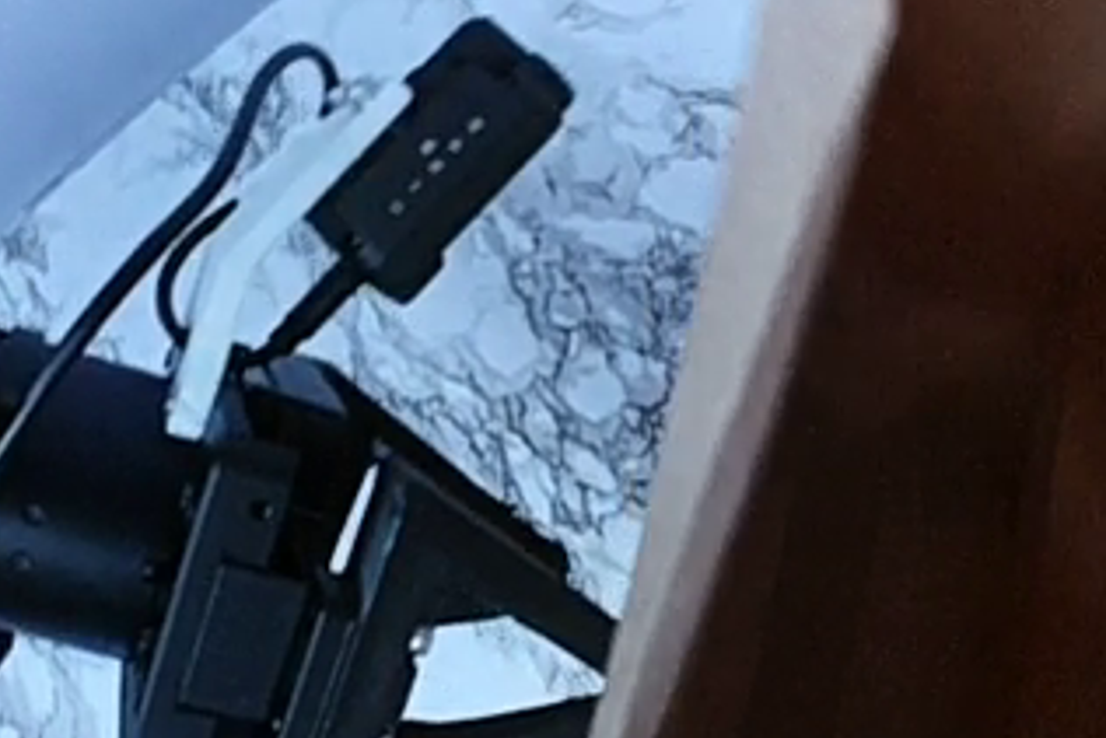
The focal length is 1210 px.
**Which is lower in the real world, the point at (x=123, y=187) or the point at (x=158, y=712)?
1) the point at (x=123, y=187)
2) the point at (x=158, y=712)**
1)

